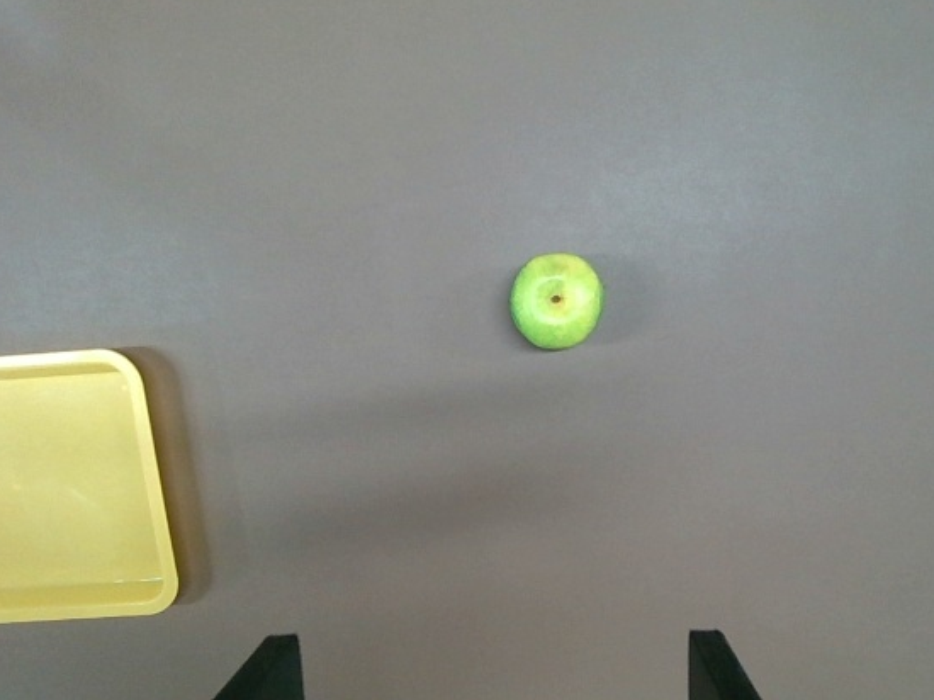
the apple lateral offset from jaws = right by 3 centimetres
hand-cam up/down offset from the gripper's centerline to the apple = up by 10 centimetres
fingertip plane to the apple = 38 centimetres
